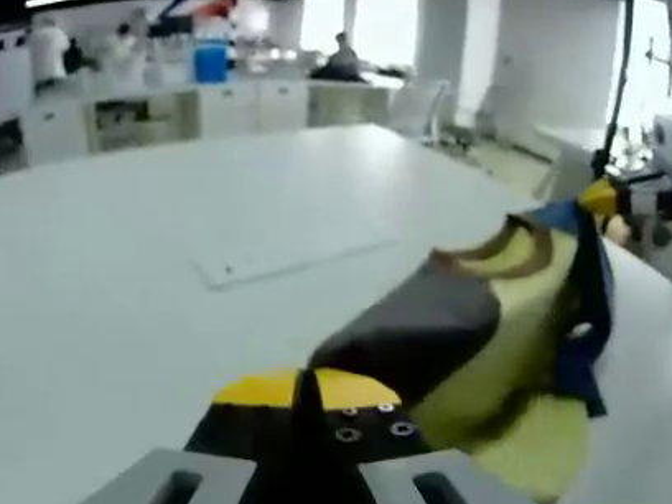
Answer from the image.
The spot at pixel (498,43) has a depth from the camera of 391 centimetres.
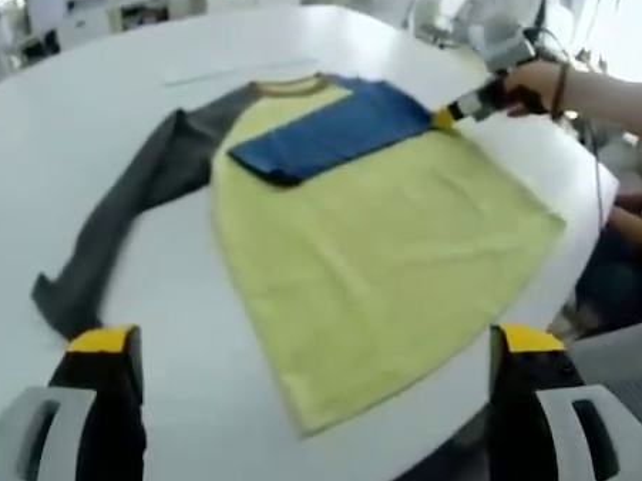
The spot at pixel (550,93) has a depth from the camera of 24 centimetres.
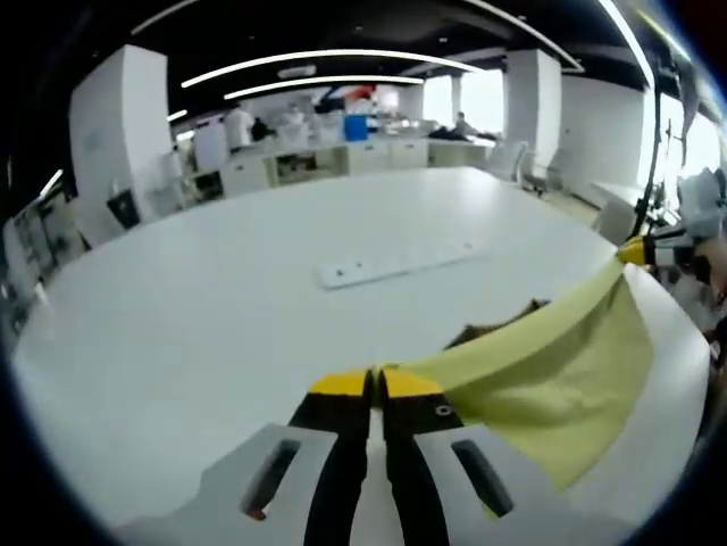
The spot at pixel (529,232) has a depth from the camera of 45 centimetres.
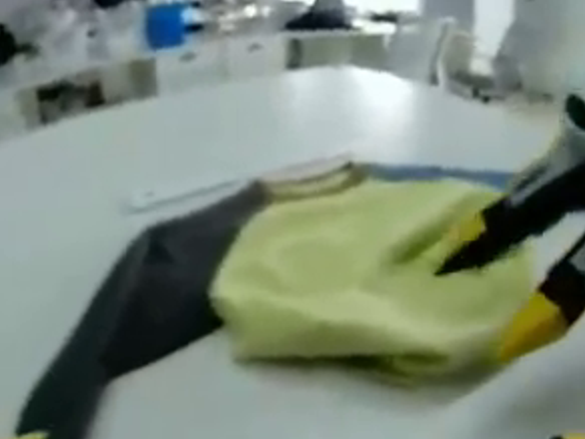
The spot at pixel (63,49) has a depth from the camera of 184 centimetres.
